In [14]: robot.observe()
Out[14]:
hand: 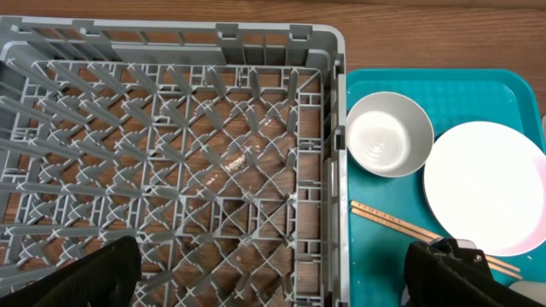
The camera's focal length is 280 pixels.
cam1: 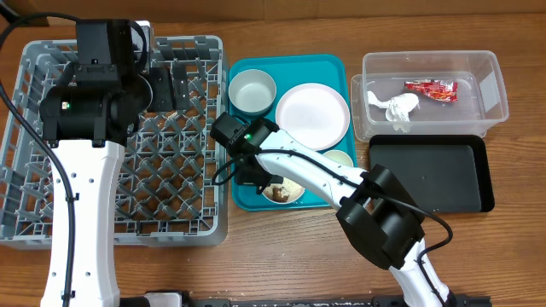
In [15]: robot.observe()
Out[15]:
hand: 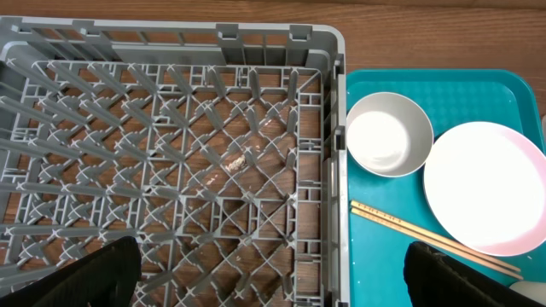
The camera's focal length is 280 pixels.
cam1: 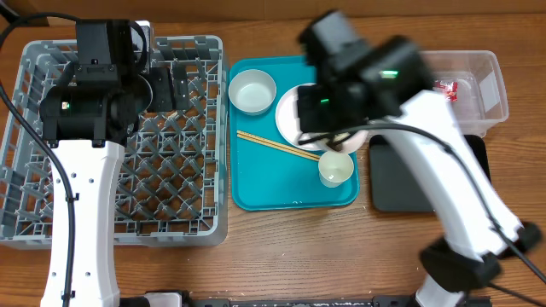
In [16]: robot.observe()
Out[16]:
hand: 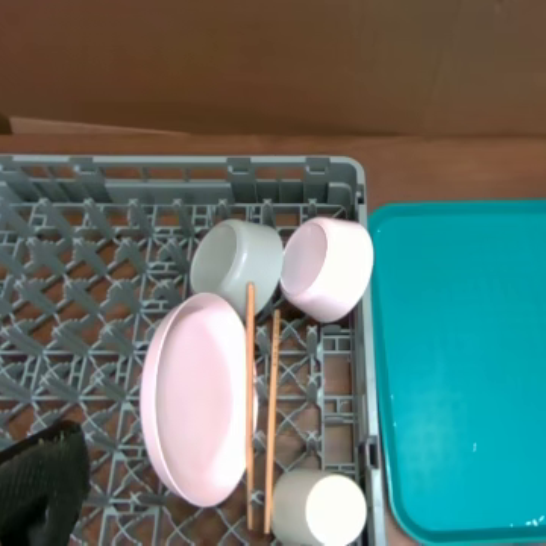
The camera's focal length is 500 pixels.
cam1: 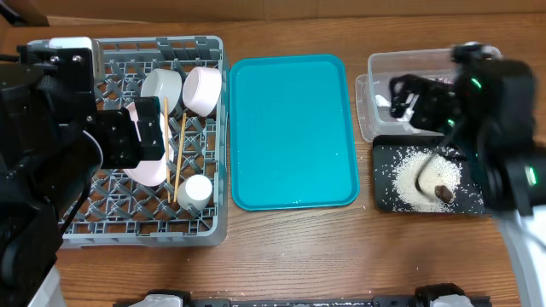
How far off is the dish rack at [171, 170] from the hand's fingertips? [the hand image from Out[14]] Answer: About 13.2 inches straight-line.
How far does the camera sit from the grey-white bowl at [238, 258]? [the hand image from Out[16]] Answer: The camera is 19.7 inches from the grey-white bowl at [238, 258].
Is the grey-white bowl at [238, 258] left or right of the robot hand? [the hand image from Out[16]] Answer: Looks like left.
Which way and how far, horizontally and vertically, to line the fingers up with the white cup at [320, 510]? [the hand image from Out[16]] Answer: That's 0.2 inches to the left and 11.2 inches down.
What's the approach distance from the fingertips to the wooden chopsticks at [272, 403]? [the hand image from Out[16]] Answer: Close to 13.3 inches.
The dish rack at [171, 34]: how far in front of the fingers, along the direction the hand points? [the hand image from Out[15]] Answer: About 14.0 inches.
